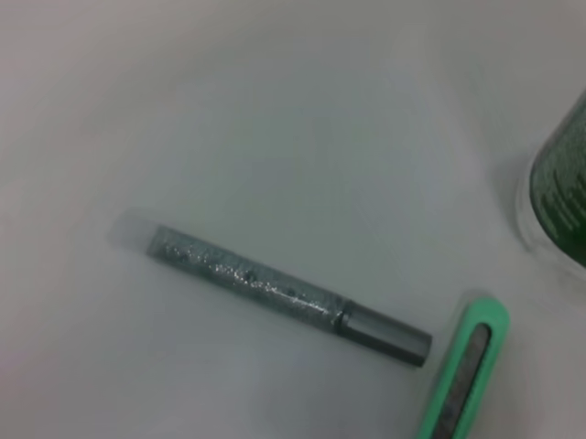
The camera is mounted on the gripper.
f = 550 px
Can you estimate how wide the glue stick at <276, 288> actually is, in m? Something like 0.014 m.
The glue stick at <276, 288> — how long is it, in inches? Roughly 4.5 in.
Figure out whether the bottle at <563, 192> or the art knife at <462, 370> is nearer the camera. The bottle is closer to the camera.
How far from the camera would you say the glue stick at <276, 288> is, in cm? 20.8 cm or so.
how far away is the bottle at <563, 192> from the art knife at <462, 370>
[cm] They're about 7.4 cm apart.
